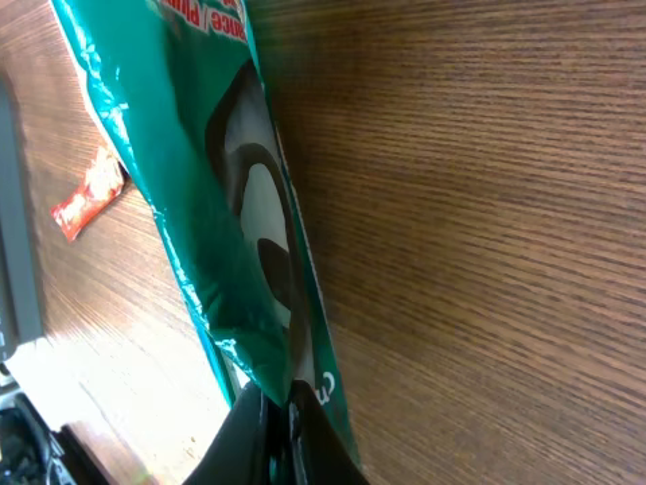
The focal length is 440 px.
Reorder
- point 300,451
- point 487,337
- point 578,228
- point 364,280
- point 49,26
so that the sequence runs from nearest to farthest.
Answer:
point 300,451
point 578,228
point 487,337
point 364,280
point 49,26

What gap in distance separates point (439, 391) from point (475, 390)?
0.048 ft

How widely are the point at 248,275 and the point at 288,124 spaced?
113 mm

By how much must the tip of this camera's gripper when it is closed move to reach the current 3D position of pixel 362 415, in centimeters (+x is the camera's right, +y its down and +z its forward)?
(2.7, 4.2, 10.2)

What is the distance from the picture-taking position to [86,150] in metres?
0.320

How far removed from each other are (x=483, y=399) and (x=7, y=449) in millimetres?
2602

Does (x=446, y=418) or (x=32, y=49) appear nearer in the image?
(x=446, y=418)

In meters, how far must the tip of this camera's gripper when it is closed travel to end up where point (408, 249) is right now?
0.087

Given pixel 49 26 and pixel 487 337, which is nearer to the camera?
pixel 487 337

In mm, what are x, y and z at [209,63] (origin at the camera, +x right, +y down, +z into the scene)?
(-25, -39, 94)

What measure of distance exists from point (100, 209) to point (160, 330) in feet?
0.341

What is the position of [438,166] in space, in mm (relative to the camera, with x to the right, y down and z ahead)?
(38, -25, 150)

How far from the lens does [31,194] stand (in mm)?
429

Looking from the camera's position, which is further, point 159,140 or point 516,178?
point 516,178

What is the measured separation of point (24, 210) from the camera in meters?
0.453

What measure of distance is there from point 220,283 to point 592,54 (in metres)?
0.111

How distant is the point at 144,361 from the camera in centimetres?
33.2

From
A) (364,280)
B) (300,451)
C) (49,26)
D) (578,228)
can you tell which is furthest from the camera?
(49,26)

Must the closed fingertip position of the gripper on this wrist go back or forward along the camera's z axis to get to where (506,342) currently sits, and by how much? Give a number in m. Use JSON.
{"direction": "forward", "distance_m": 0.055}

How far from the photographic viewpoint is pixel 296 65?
0.177 m

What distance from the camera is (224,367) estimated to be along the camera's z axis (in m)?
0.087

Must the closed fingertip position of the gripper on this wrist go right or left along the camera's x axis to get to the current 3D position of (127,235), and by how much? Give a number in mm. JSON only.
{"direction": "left", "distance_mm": 133}

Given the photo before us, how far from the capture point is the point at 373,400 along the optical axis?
0.191m

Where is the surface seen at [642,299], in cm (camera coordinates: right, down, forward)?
(8.4, 1.5, 12.4)

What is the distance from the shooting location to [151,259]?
0.290m

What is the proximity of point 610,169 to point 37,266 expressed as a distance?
0.533 meters

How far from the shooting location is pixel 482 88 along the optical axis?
5.36 inches
